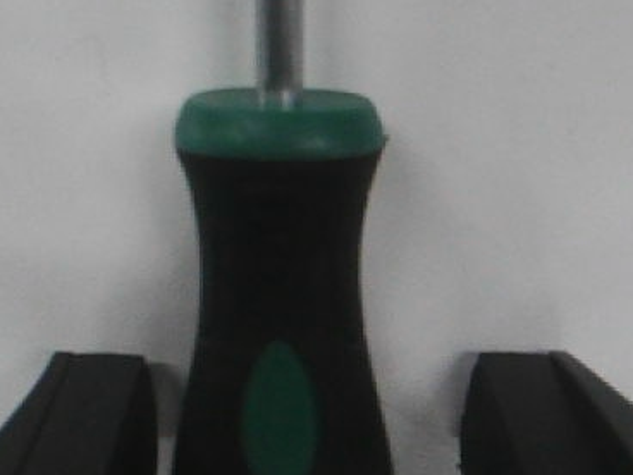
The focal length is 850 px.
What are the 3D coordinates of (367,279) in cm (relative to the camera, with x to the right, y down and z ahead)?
(0.7, 0.6, 12.5)

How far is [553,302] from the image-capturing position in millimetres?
143

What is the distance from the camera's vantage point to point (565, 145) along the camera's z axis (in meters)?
0.169

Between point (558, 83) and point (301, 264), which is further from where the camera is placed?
point (558, 83)

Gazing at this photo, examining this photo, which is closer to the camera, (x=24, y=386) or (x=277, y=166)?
(x=277, y=166)

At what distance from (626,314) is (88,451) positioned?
92 millimetres

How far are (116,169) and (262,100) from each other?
0.131 ft

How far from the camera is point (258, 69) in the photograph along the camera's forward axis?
10.6 cm

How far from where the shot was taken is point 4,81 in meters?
0.173

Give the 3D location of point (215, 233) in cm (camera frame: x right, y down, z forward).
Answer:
(-1.2, -0.1, 10.1)

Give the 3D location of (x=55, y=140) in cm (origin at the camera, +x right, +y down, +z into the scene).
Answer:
(-4.7, -1.7, 15.2)

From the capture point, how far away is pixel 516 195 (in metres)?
0.153

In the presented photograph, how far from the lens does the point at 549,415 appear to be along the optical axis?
0.101 meters

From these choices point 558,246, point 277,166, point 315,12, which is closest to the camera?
point 277,166

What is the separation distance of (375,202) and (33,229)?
2.21 inches

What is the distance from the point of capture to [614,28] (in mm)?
151

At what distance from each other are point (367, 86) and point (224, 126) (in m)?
0.033

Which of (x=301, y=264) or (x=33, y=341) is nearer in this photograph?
(x=301, y=264)

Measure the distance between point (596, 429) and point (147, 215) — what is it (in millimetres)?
65

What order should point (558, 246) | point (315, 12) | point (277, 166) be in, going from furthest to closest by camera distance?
1. point (558, 246)
2. point (315, 12)
3. point (277, 166)

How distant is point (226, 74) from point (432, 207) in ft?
0.122

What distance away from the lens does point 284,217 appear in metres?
0.096

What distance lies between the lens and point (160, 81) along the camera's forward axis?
0.132m
